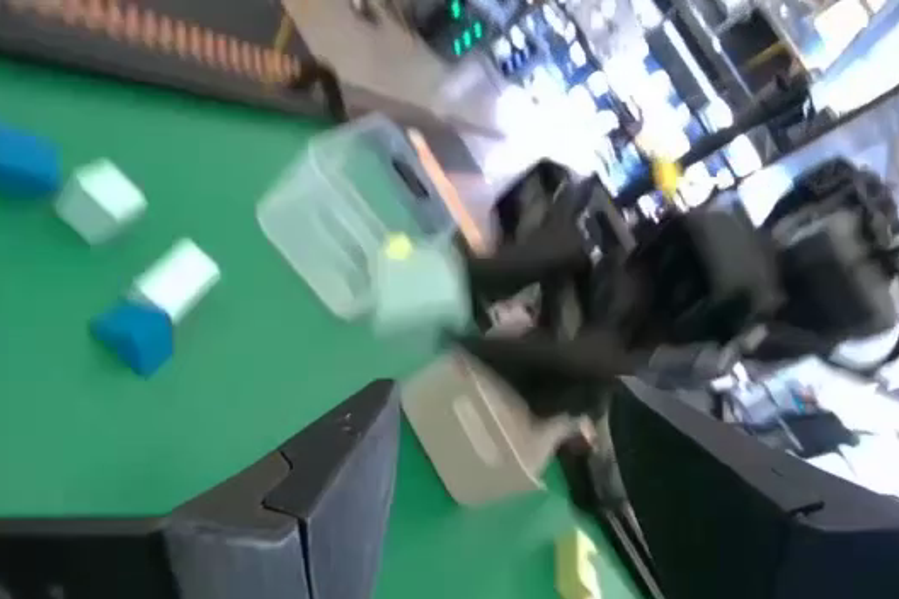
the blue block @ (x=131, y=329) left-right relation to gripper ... Left
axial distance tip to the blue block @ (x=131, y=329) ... 192 millimetres
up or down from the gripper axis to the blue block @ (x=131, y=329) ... Down
